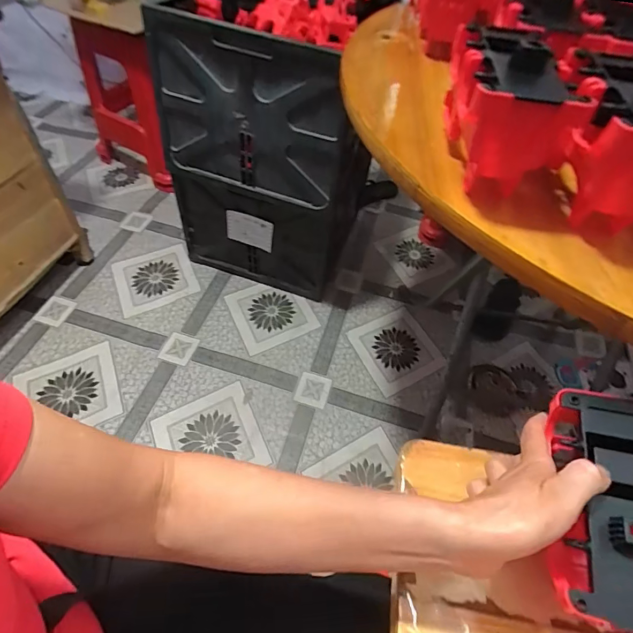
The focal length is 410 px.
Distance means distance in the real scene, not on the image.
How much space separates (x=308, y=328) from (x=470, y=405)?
18.52 inches

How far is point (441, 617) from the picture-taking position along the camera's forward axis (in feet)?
1.03

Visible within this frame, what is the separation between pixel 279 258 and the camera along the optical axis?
3.887ft

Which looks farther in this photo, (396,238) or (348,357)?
(396,238)

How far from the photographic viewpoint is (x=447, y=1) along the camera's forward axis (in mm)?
559

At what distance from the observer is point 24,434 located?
201mm

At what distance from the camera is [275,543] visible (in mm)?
276

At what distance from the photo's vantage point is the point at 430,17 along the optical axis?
57.3cm

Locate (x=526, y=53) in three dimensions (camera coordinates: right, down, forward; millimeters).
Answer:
(157, -196, 310)

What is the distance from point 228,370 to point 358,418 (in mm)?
341

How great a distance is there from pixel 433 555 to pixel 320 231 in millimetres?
877

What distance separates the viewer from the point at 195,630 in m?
0.36

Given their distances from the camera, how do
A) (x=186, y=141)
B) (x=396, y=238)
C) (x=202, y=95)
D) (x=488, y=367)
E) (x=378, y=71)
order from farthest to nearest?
1. (x=396, y=238)
2. (x=488, y=367)
3. (x=186, y=141)
4. (x=202, y=95)
5. (x=378, y=71)

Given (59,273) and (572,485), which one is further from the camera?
(59,273)

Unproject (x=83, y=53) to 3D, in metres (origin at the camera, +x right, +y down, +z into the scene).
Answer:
(-0.696, -0.785, 1.237)

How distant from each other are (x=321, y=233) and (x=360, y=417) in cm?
47.4

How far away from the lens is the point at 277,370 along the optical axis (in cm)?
106.5

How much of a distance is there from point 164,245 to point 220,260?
21.6cm

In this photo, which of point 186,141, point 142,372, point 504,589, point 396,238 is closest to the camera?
point 504,589

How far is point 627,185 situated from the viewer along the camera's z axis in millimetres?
298

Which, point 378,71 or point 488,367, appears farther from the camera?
point 488,367

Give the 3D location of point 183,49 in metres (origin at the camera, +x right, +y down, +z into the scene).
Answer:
(-0.233, -0.470, 0.730)

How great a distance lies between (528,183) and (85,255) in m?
1.19
